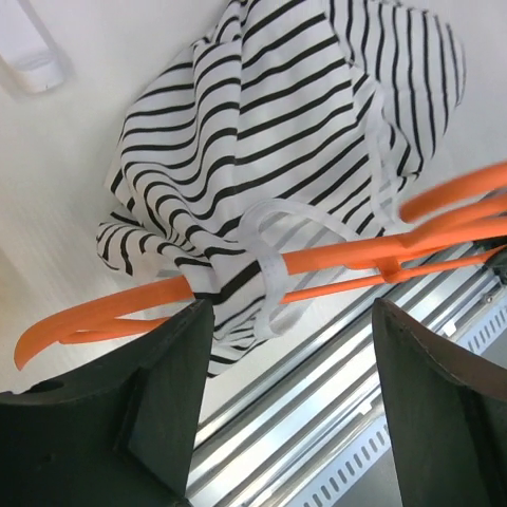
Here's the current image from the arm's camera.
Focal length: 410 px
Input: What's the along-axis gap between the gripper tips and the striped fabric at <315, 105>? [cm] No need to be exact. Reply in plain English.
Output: Projected onto the approach axis, the distance from the fingertips to the striped fabric at <315, 105> comes to 23 cm.
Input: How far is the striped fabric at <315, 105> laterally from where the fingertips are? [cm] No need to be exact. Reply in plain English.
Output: Relative to the jaws, the side-to-side position of the striped fabric at <315, 105> is 2 cm right.
